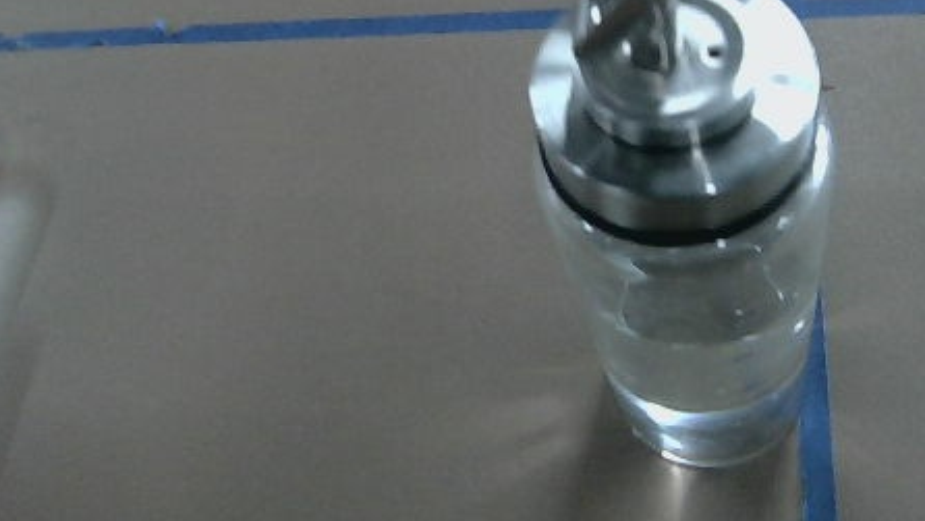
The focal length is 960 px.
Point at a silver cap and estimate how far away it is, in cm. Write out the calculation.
Pixel: (675, 90)
Edge pixels: (552, 31), (817, 101)
Size in pixels = √((817 − 552)² + (101 − 31)²) = 274 px
Real size ≈ 4.9 cm
Depth = focal length × real size / size in pixels = 960 × 4.9 / 274 = 17.2 cm
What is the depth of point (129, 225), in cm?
37.2
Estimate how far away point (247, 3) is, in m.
0.422
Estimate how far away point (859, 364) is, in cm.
30.3
